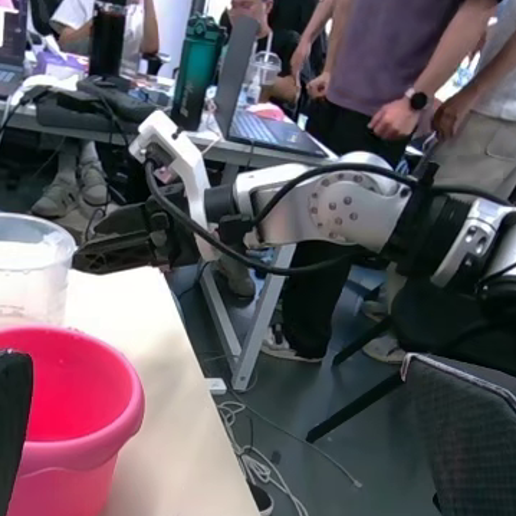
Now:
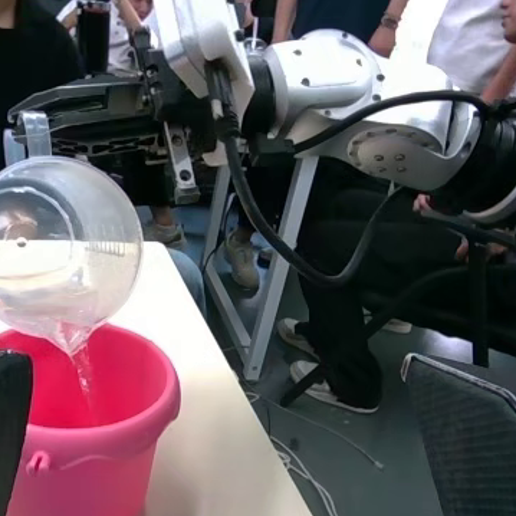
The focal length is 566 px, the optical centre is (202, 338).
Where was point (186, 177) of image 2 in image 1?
moved
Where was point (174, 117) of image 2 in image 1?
moved
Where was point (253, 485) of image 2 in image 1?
[213, 502]
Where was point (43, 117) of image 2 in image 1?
moved
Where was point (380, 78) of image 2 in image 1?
moved
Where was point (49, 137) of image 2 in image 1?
moved
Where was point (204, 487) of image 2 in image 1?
[165, 501]
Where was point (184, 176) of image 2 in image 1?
moved
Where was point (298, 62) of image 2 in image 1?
moved
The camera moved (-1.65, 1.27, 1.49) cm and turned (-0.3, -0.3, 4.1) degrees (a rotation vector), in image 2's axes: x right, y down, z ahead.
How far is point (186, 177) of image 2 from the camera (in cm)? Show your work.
Same point in image 1: it moved, so can't triangulate
Depth by eye ≈ 29.3 cm
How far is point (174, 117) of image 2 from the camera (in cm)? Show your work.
Same point in image 1: it moved, so can't triangulate
Depth by eye ≈ 27.9 cm
